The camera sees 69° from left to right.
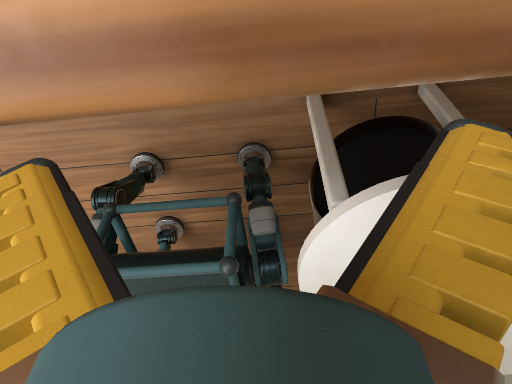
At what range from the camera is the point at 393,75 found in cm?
16.1

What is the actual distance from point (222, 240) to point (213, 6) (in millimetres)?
1197

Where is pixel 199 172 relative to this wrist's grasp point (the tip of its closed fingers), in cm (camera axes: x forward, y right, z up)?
(100.1, -16.7, 5.5)

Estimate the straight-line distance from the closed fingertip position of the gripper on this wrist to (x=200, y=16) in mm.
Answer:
72

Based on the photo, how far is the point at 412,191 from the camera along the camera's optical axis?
0.278 ft

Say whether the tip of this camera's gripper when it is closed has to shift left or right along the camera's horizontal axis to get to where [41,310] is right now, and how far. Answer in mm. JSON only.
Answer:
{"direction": "left", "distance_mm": 37}

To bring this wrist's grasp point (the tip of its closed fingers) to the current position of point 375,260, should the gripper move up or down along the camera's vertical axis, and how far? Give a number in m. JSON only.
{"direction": "down", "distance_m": 0.016}

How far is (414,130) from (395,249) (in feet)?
2.661

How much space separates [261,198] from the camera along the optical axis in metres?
0.814

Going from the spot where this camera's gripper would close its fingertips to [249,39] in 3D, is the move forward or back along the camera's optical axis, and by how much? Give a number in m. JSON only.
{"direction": "forward", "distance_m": 0.032}

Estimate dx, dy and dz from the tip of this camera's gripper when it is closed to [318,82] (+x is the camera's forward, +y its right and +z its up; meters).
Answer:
(0.045, 0.030, 0.044)

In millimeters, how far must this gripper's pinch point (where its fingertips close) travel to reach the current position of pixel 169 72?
71

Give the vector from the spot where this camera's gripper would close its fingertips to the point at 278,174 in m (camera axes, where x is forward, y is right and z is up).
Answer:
(1.003, 0.071, 0.049)

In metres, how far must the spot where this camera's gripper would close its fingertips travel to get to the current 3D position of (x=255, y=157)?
0.920

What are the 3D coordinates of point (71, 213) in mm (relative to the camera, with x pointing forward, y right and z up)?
(92, -46, -5)

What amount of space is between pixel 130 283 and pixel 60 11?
57.8 centimetres

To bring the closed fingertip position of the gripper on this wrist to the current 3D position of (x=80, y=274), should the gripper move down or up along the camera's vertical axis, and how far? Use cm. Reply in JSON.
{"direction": "down", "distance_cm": 2.0}

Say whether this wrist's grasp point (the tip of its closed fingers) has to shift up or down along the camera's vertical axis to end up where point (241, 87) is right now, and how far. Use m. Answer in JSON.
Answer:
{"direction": "up", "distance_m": 0.043}

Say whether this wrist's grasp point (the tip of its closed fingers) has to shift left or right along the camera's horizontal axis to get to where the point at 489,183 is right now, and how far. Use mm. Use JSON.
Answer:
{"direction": "right", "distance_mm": 53}

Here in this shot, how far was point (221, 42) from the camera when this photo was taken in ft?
0.494
